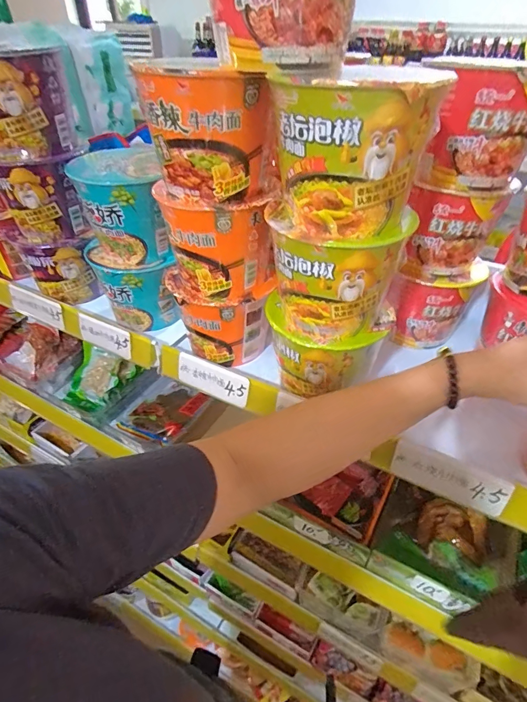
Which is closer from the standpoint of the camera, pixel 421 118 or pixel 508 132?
pixel 421 118

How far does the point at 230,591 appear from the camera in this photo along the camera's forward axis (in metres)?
1.081

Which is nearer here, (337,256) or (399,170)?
(399,170)

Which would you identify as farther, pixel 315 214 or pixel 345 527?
pixel 345 527

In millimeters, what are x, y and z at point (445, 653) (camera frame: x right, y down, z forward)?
(311, 516, 690)

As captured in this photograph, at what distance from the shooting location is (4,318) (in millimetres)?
955

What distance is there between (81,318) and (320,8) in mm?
445

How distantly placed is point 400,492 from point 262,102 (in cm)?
60.8

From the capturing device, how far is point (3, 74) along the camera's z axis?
0.419 metres

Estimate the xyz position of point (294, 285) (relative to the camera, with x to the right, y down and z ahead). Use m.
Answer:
(0.028, -0.059, 0.369)

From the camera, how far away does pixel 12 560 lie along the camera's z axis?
0.196 meters

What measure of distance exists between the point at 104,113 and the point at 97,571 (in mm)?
981

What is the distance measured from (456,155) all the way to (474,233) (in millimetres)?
92

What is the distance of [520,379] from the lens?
0.299 m

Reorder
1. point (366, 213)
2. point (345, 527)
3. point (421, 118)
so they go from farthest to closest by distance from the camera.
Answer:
point (345, 527)
point (366, 213)
point (421, 118)

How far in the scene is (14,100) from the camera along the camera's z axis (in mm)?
444

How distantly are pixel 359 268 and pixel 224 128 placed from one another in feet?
0.538

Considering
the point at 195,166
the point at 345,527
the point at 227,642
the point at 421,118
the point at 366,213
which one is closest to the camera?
the point at 421,118

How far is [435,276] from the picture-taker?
49.2 cm

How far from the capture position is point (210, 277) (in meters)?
0.433

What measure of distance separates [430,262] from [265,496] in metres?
0.331

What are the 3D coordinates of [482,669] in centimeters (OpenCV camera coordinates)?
(36.2, 52.7, 67.0)

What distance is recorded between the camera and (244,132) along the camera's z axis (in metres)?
0.350
